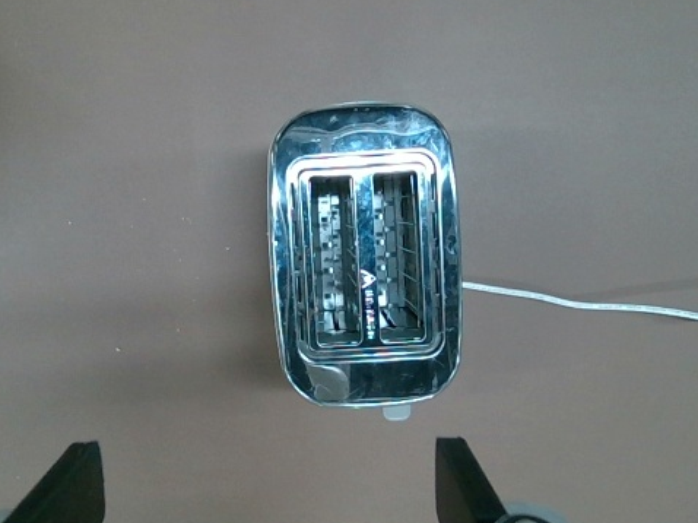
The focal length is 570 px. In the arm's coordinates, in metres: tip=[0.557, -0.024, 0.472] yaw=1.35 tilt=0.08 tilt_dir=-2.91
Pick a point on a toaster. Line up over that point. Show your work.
Toaster: at (367, 273)
Going straight down, the gripper lands at: (303, 300)
Error right in the image ~ 0.052 m
Error up in the image ~ 0.021 m
Image right, in the arm's axes = (cos(yaw), sin(yaw)) = (cos(1.35), sin(1.35)) = (0.219, 0.976)
Image up, in the arm's axes = (-sin(yaw), cos(yaw)) = (-0.976, 0.219)
Move = error right * image right + error up * image up = 0.052 * (0.219, 0.976) + 0.021 * (-0.976, 0.219) = (-0.009, 0.055) m
Goal = tip + move = (0.557, -0.024) + (-0.009, 0.055) = (0.548, 0.031) m
Length of the move = sqrt((-0.009)**2 + 0.055**2) = 0.056 m
Already lined up (within 0.02 m)? 0.056 >= 0.02, so no
